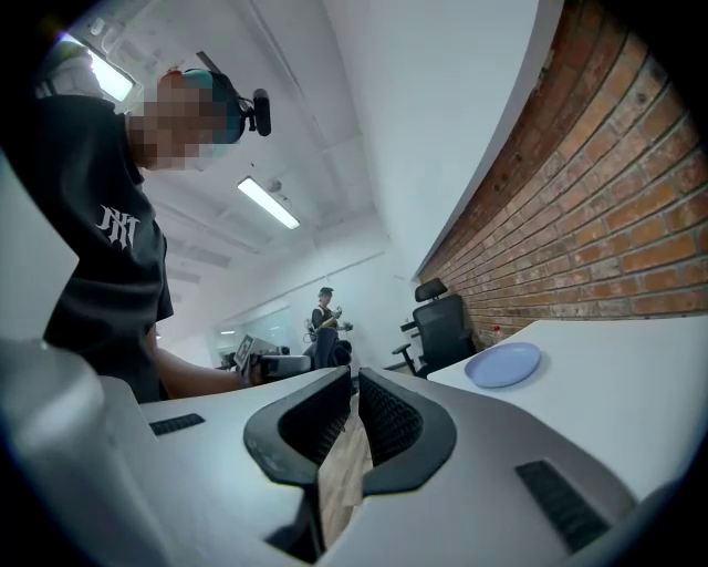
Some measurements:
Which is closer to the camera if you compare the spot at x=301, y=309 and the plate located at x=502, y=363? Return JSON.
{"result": "plate located at x=502, y=363"}
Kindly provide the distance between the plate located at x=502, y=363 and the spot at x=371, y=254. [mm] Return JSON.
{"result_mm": 3005}
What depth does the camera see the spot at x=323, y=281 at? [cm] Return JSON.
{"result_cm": 341.8}
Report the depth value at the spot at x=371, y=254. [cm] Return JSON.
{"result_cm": 328.2}
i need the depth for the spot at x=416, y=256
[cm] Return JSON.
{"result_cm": 190.3}
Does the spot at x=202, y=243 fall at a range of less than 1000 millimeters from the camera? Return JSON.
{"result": false}
